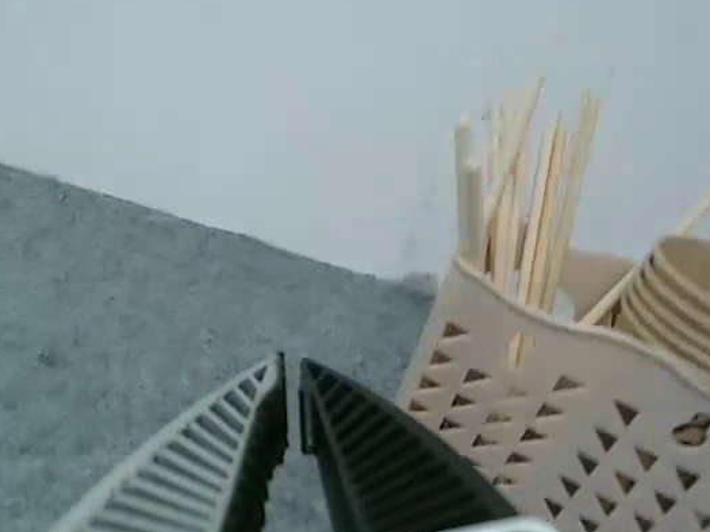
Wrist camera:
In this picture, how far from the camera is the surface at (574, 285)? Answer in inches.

approx. 12.7 inches

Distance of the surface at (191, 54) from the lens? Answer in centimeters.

approx. 47.4 centimeters

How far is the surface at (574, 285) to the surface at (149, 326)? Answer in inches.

approx. 9.9 inches

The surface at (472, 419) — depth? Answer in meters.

approx. 0.275 meters

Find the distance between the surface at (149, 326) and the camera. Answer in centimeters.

approx. 38.1 centimeters

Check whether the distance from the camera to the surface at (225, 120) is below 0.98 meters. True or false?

true

